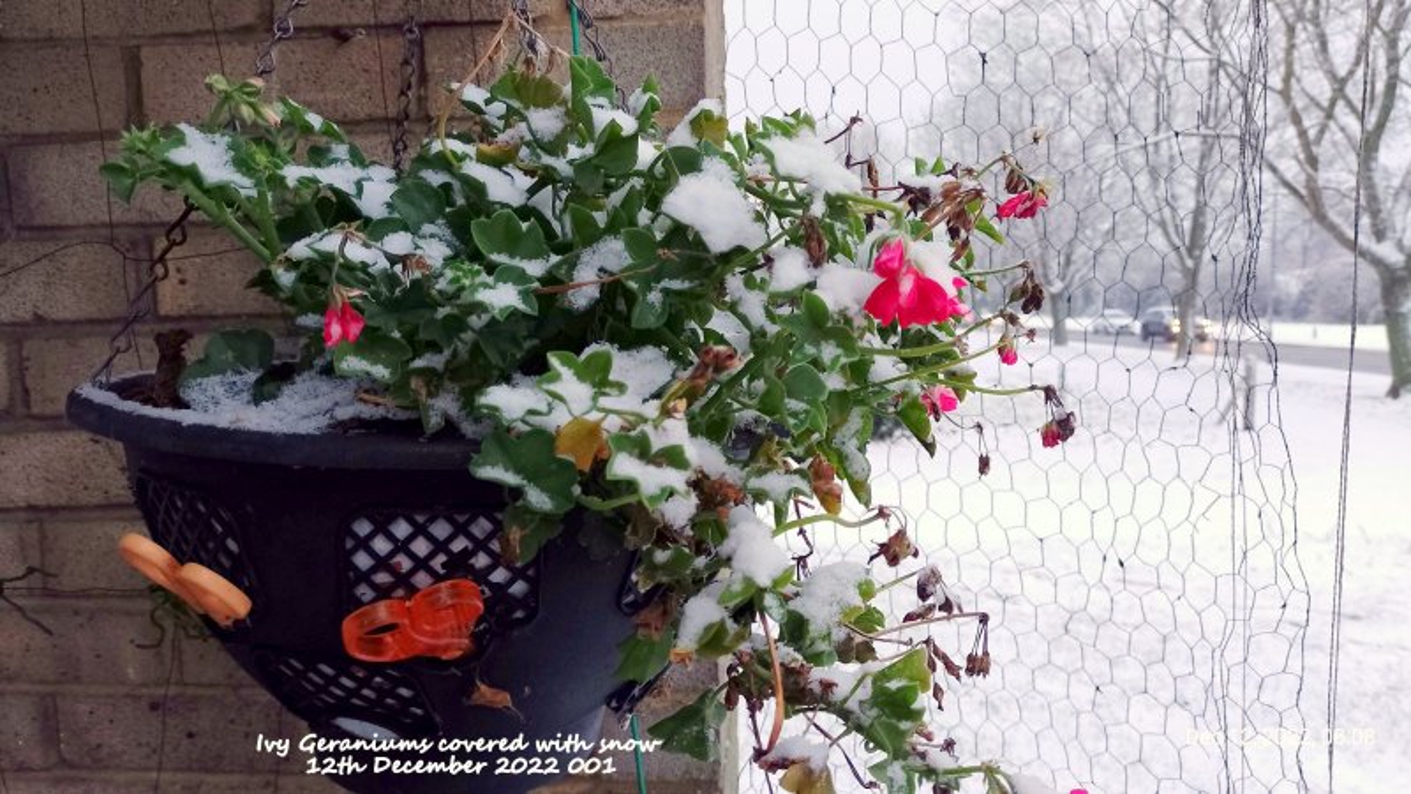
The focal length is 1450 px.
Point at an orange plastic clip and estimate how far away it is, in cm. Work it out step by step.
Location: (417, 623)
Edges: (343, 643), (484, 607)
Span in pixels = √((484 − 343)² + (643 − 607)²) = 146 px
Actual span ≈ 8.5 cm
Distance = focal length × actual span / span in pixels = 1450 × 8.5 / 146 = 84.4 cm
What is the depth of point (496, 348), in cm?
85.1
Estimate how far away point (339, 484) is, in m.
0.84
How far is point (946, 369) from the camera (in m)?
0.99
